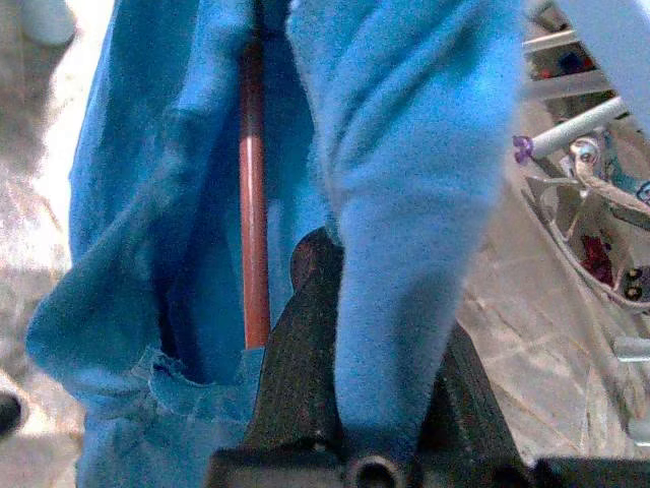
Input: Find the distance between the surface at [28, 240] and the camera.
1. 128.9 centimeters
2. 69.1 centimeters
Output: 2. 69.1 centimeters
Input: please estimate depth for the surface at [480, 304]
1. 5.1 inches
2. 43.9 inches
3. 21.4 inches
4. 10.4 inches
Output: 2. 43.9 inches
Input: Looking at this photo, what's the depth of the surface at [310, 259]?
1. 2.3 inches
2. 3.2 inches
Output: 2. 3.2 inches
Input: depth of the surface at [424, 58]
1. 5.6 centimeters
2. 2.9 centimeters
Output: 1. 5.6 centimeters
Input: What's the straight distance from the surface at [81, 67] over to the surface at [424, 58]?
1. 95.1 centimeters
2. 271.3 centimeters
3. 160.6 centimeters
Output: 1. 95.1 centimeters
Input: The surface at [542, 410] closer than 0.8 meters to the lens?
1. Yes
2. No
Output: 2. No
